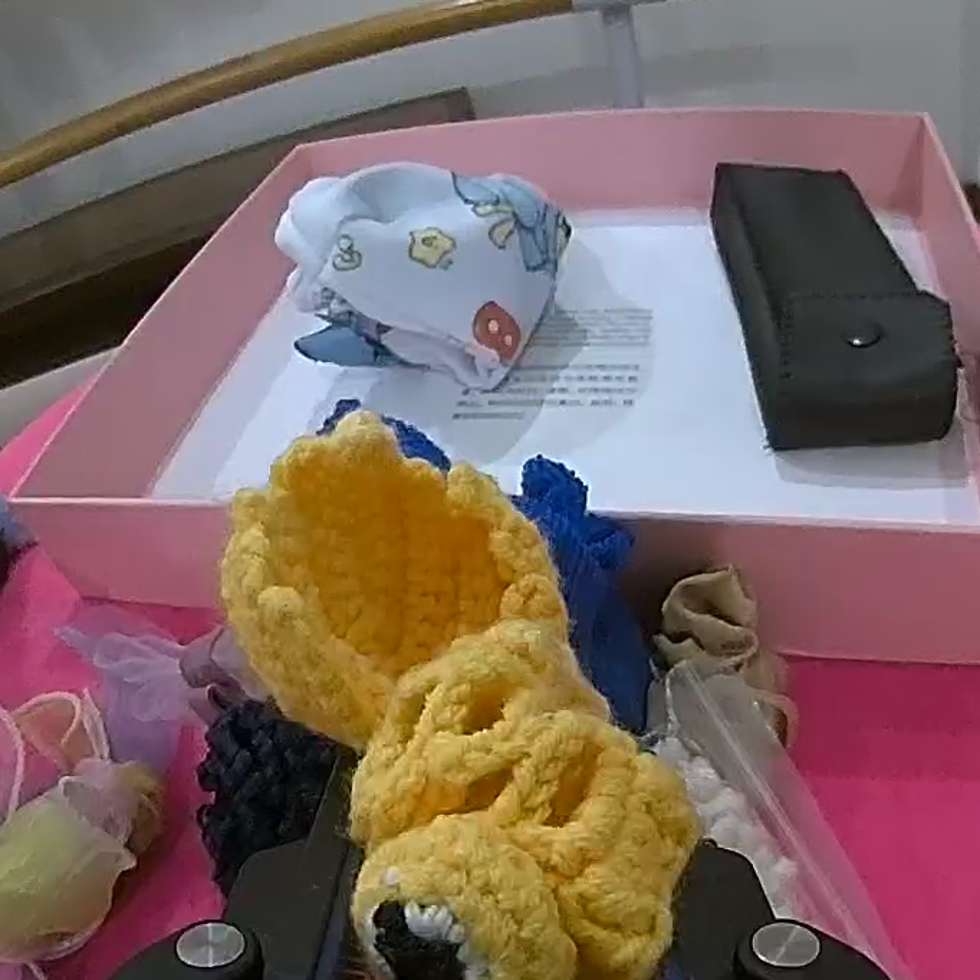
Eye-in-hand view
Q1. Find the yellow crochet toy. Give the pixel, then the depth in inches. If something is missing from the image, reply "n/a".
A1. (487, 752), 3.6 inches

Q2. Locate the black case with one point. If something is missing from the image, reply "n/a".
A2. (832, 328)

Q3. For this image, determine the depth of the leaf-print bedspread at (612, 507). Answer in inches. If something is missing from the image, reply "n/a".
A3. n/a

